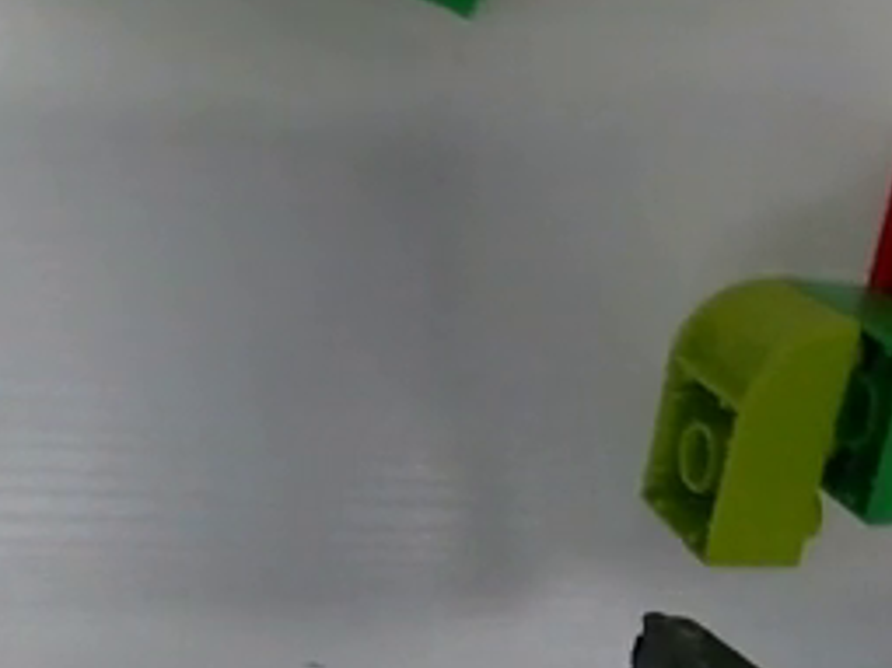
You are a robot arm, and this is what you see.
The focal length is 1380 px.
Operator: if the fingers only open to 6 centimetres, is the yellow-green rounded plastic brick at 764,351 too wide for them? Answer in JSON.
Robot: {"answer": false}
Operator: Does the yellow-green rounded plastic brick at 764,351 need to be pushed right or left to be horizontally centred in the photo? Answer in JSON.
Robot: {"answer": "left"}
